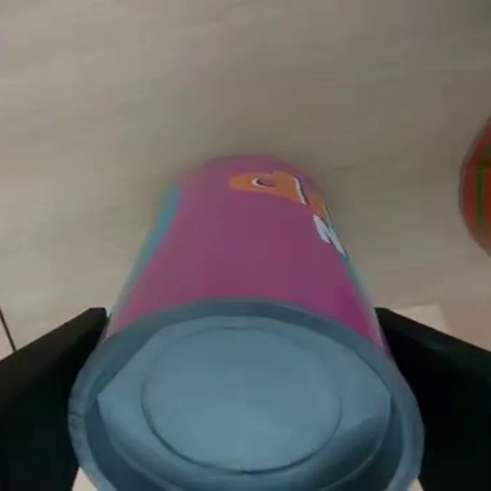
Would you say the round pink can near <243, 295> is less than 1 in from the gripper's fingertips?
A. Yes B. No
B
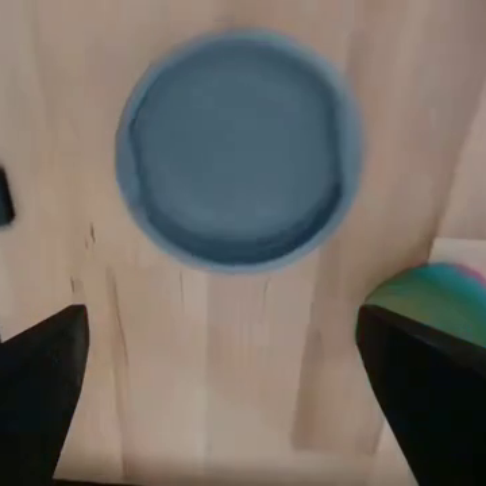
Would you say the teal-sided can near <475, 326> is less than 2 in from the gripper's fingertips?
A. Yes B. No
B
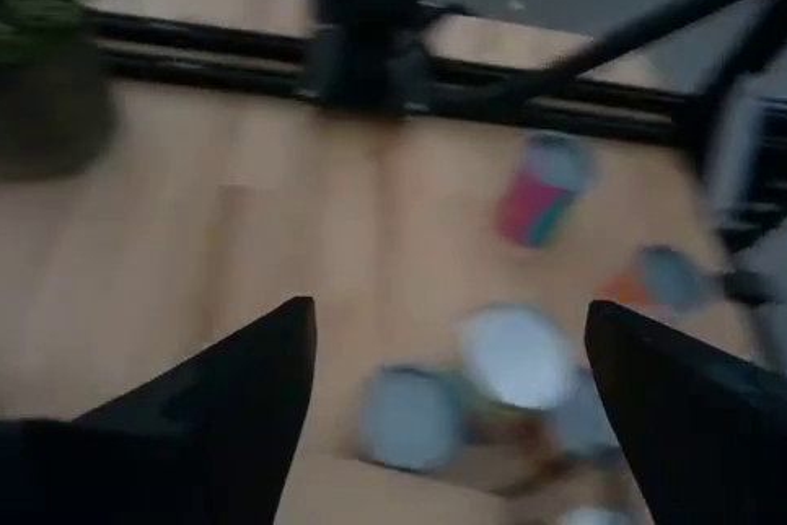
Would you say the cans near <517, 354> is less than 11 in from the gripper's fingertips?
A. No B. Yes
B
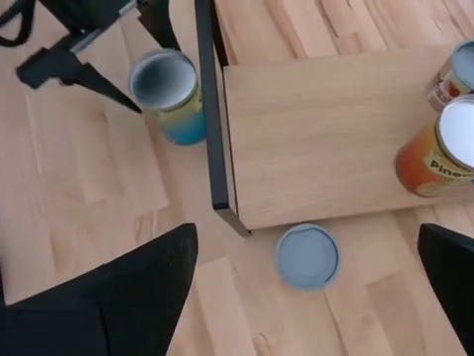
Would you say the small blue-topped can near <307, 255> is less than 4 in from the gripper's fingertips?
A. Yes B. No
B
